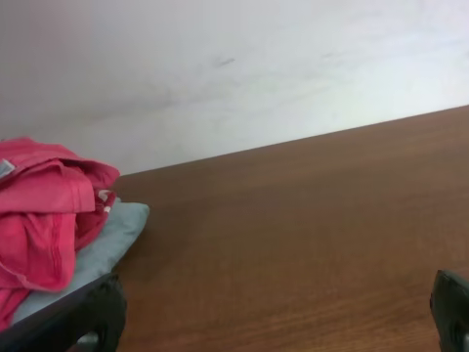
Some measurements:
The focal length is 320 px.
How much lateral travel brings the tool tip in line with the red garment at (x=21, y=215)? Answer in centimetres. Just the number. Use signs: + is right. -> -23.7
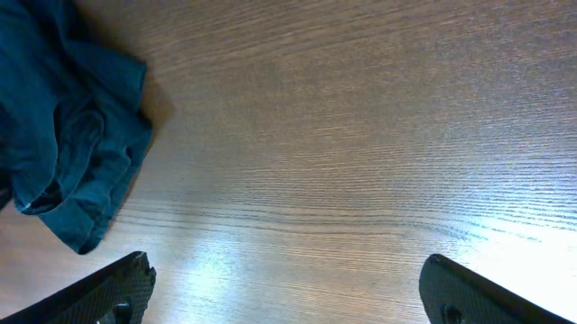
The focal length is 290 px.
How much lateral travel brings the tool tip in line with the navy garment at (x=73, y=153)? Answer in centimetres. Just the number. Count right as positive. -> -25.0
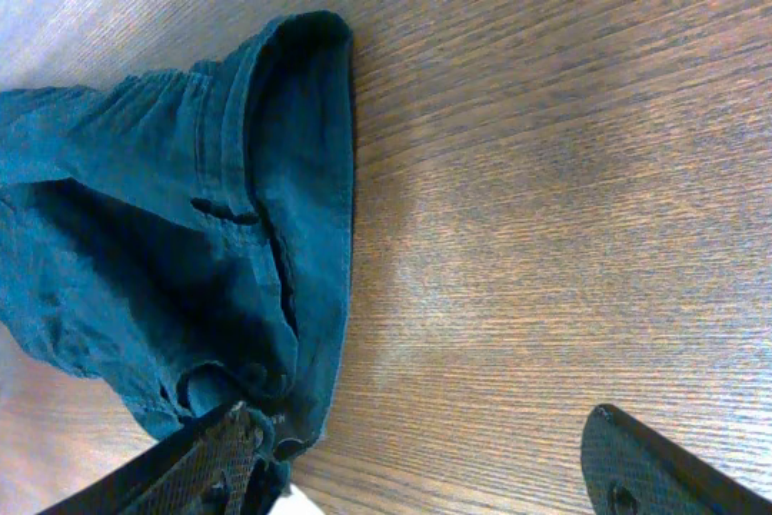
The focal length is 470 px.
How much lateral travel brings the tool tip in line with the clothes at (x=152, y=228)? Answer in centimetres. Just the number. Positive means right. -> -16.4
